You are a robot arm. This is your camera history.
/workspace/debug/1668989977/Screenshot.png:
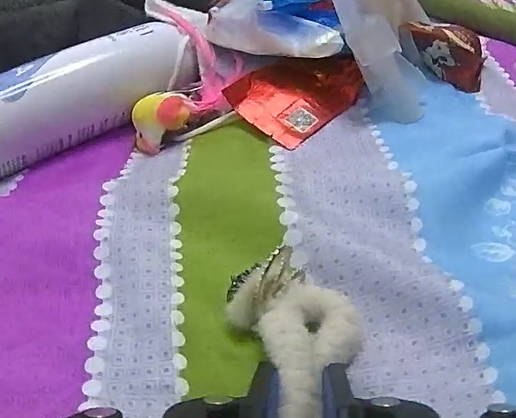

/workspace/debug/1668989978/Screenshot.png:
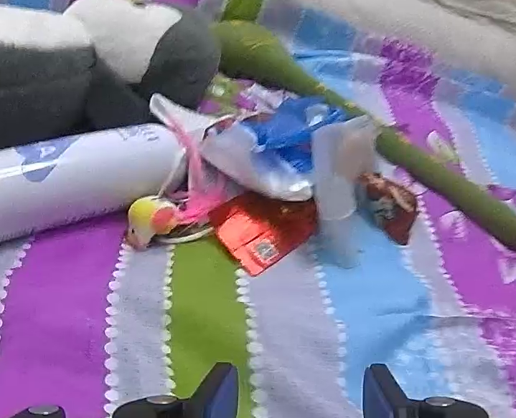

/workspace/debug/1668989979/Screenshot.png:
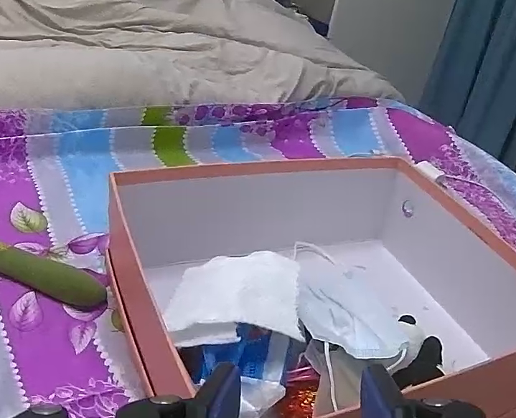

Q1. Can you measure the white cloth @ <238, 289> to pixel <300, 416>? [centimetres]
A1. 11.1

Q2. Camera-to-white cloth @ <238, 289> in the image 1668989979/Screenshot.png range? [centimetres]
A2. 41.9

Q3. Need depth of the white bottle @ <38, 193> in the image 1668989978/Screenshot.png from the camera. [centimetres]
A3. 32.3

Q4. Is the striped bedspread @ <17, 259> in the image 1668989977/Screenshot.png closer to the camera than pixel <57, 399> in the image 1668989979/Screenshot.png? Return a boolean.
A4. true

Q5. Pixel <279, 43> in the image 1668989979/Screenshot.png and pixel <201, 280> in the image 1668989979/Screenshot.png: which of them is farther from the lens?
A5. pixel <279, 43> in the image 1668989979/Screenshot.png

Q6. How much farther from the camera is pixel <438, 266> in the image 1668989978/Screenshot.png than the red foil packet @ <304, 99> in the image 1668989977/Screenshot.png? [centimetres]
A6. 10.8

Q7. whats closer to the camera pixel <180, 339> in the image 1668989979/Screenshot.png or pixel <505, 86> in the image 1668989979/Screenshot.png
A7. pixel <180, 339> in the image 1668989979/Screenshot.png

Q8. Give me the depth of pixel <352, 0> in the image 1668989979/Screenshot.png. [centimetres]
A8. 201.5

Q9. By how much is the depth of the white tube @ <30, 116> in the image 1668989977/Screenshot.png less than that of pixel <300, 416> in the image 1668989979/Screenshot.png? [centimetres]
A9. 11.3

